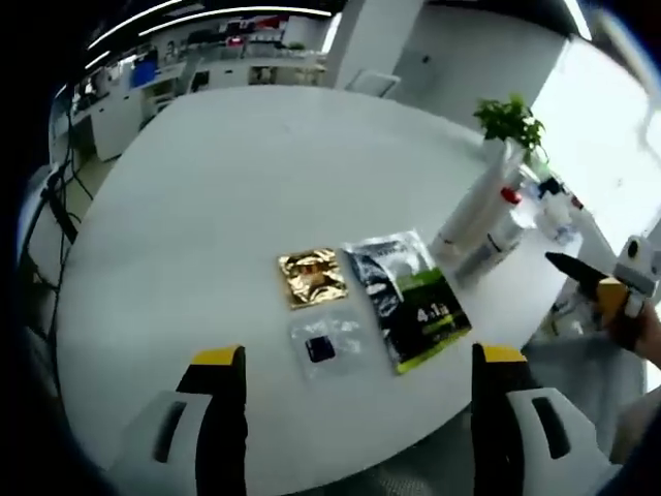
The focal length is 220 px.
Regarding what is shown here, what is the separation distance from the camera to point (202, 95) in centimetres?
54.2

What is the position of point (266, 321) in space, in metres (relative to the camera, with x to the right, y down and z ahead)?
(-0.079, 0.062, 0.184)

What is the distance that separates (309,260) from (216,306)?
0.365ft

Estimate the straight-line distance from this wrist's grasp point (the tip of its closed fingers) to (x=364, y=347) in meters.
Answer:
0.081

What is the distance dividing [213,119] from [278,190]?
0.386 m

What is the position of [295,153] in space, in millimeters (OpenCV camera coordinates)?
(-105, -188, 367)

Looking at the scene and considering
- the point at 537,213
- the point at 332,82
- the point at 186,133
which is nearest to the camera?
the point at 186,133

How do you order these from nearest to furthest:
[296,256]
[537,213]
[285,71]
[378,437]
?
[378,437], [296,256], [537,213], [285,71]

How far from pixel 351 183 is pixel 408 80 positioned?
10.825 ft

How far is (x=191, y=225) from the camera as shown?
0.217 meters

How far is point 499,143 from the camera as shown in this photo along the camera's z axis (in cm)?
69.3

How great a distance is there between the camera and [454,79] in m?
1.887

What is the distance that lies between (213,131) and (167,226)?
300mm

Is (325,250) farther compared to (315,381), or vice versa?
(325,250)

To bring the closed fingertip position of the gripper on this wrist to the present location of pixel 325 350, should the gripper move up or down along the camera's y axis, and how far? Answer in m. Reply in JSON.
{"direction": "down", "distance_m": 0.037}

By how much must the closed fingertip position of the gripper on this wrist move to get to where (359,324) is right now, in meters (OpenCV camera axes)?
(0.010, 0.019, 0.084)

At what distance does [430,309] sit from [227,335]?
21.3 centimetres

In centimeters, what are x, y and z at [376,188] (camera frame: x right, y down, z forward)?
(4.1, -11.2, 35.9)

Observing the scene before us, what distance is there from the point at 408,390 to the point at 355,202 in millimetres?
258

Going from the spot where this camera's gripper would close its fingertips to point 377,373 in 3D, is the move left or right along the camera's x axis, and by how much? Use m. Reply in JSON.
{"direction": "right", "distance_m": 0.026}

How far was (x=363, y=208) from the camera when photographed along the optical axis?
1.039 ft

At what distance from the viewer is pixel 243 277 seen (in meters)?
0.202

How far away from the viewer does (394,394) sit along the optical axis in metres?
0.172

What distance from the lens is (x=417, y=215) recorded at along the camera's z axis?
1.133ft

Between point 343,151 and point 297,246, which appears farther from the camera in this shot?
point 343,151

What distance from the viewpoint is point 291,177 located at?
12.60 inches

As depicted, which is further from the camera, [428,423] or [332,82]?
[332,82]
